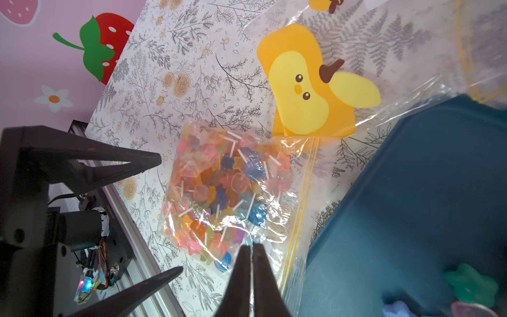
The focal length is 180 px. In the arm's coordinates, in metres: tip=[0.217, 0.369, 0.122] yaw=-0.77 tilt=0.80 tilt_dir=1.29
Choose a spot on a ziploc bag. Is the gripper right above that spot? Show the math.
Ziploc bag: pixel (236, 195)
Spot straight below the gripper: (296, 227)
Gap right in the image ≈ -0.069 m
Gap up in the image ≈ 0.032 m
Image right, in the arm's axes = (cos(yaw), sin(yaw)) = (cos(-0.77), sin(-0.77)) = (0.718, -0.696)
Image up, in the arm's axes = (-sin(yaw), cos(yaw)) = (0.696, 0.718)
Move = gap right * image right + gap up * image up = -0.069 * (0.718, -0.696) + 0.032 * (0.696, 0.718) = (-0.027, 0.071) m
New position = tip + move = (0.217, 0.369) + (-0.027, 0.071) = (0.190, 0.440) m
Distance to move = sqrt((-0.027)^2 + 0.071^2) = 0.076 m
Lined up (within 0.02 m)? 0.076 >= 0.02, so no
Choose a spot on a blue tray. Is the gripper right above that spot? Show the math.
Blue tray: pixel (419, 217)
Spot straight below the gripper: (296, 227)
Gap right in the image ≈ 0.103 m
Gap up in the image ≈ 0.015 m
Image right, in the arm's axes = (cos(yaw), sin(yaw)) = (cos(-0.77), sin(-0.77)) = (0.718, -0.696)
Image up, in the arm's axes = (-sin(yaw), cos(yaw)) = (0.696, 0.718)
Move = gap right * image right + gap up * image up = 0.103 * (0.718, -0.696) + 0.015 * (0.696, 0.718) = (0.084, -0.061) m
New position = tip + move = (0.217, 0.369) + (0.084, -0.061) = (0.301, 0.308) m
Distance to move = sqrt(0.084^2 + (-0.061)^2) = 0.104 m
Lined up (within 0.02 m)? 0.104 >= 0.02, so no
